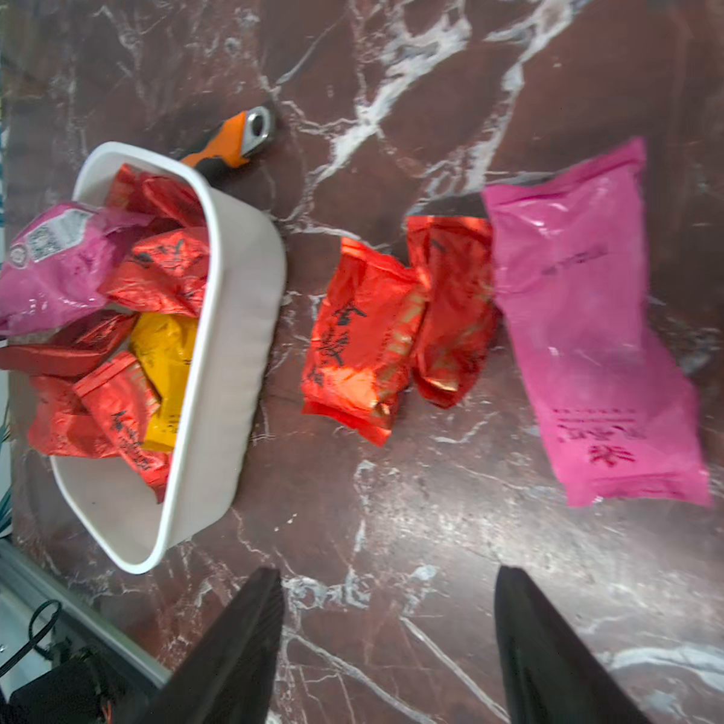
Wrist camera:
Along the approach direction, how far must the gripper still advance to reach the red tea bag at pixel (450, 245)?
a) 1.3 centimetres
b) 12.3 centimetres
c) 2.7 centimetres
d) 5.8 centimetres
b) 12.3 centimetres
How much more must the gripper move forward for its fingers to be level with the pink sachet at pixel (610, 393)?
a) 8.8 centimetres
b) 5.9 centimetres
b) 5.9 centimetres
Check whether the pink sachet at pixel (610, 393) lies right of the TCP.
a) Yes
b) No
a) Yes
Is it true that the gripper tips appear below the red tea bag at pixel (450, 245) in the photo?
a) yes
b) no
a) yes
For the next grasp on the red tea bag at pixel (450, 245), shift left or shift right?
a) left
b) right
b) right
